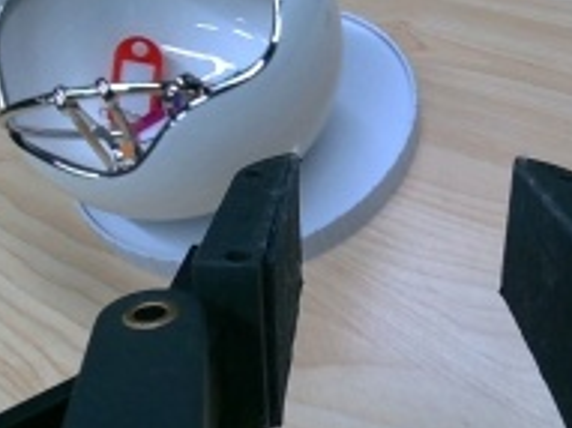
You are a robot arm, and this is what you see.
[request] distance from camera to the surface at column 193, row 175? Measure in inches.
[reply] The surface at column 193, row 175 sits about 8.8 in away.
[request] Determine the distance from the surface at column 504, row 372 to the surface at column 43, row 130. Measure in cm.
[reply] roughly 19.0 cm
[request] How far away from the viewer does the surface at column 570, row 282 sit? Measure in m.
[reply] Looks like 0.080 m.
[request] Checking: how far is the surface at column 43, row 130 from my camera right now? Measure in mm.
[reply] Its depth is about 253 mm.
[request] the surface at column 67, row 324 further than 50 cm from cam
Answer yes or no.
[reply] No
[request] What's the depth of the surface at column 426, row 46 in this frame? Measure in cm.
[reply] Maybe 33.3 cm.
